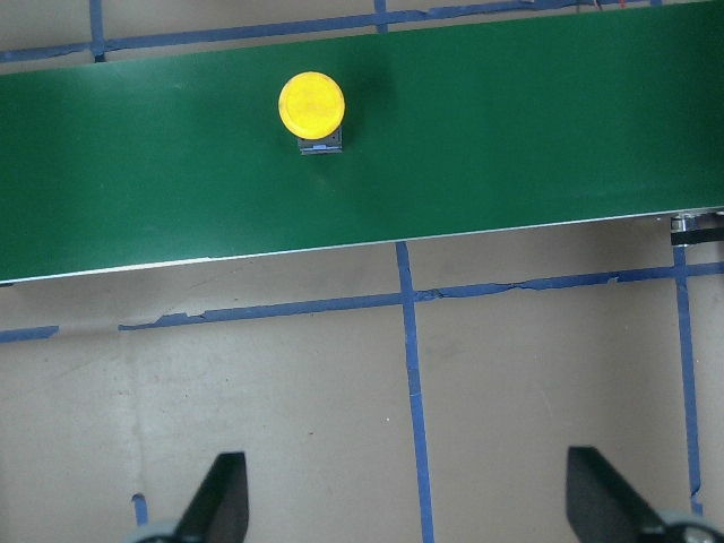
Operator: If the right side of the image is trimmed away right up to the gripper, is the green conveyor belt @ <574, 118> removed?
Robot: Yes.
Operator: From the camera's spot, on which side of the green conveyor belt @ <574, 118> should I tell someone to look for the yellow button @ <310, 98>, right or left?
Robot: Left.
